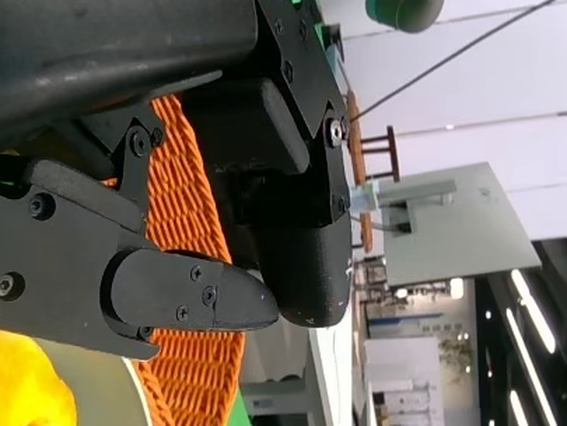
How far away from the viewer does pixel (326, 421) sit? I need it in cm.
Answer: 125.9 cm
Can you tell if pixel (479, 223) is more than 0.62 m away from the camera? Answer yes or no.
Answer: Yes
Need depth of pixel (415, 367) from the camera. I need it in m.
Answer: 5.525 m
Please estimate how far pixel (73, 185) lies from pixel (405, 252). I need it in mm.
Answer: 1332 mm
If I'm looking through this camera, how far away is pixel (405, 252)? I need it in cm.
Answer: 137.4 cm
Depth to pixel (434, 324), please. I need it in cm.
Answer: 553.2 cm
